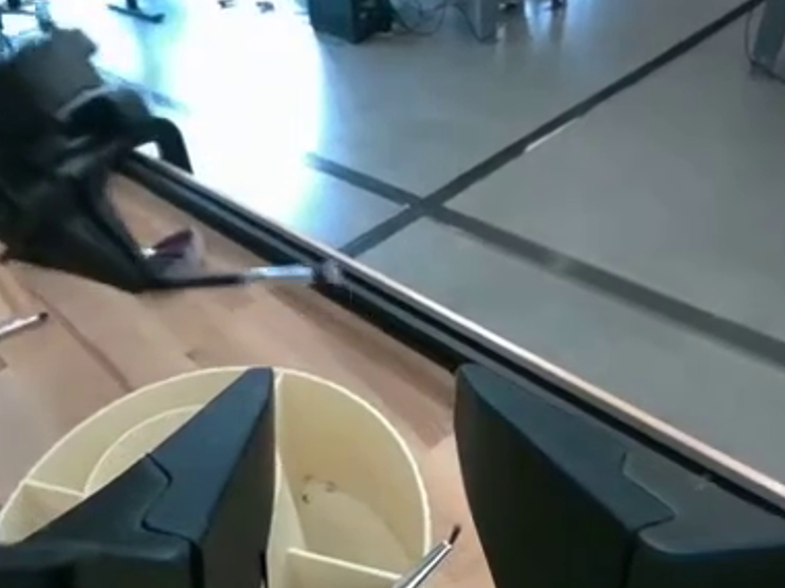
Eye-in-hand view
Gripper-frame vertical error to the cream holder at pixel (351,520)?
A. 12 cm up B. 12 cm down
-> B
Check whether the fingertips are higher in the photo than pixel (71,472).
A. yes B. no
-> A
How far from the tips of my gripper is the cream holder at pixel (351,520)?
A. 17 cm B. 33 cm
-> A
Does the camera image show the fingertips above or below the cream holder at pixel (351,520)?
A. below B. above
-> B
